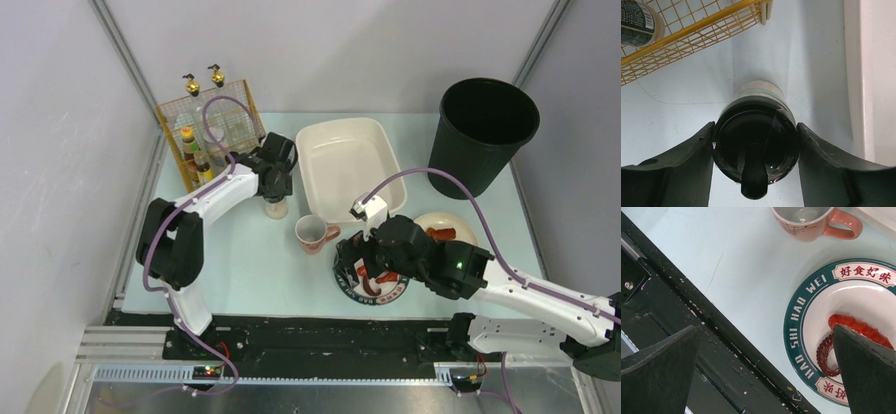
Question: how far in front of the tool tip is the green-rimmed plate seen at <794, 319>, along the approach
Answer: Approximately 11.1 cm.

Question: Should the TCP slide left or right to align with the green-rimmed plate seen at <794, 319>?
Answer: Right, that's it.

